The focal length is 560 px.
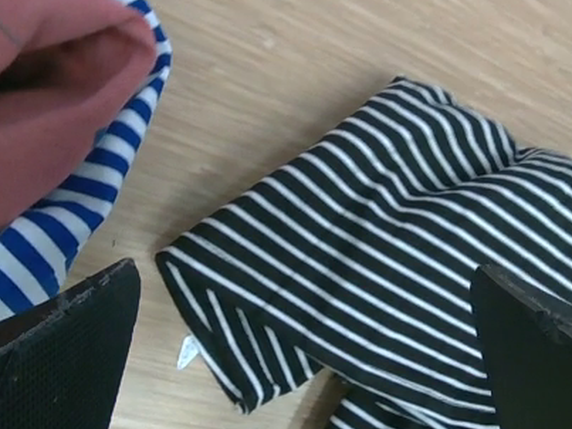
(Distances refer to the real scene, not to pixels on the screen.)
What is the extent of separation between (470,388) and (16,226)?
21.4 cm

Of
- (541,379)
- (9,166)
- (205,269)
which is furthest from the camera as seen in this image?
(205,269)

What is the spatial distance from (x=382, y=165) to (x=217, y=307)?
0.101 m

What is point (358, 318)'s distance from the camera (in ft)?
0.835

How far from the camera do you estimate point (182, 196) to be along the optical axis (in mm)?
264

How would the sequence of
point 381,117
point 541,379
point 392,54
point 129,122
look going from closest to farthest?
point 541,379 → point 129,122 → point 381,117 → point 392,54

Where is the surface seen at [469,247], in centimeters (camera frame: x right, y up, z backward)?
(8.7, -1.6, -26.0)

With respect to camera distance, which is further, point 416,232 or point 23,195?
point 416,232

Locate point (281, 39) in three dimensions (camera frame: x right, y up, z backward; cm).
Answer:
(-0.2, 8.9, -28.4)

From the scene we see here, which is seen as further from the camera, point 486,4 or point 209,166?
point 486,4

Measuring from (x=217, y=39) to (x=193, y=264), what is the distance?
111mm

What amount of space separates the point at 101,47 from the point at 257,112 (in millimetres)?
136

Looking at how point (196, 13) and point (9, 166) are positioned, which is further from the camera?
point (196, 13)

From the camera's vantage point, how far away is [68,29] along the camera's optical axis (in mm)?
141

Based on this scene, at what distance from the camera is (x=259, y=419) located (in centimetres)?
27.5

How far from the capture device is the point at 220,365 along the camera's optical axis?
0.865 feet

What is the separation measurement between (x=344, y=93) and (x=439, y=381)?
15.4cm

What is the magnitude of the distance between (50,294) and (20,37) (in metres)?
0.072

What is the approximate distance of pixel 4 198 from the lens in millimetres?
149

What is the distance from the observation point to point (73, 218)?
16.1cm

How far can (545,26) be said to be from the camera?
34.8 cm

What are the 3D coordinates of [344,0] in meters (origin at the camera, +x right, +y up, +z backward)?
(0.031, 0.115, -0.297)

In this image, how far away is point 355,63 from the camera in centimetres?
29.8
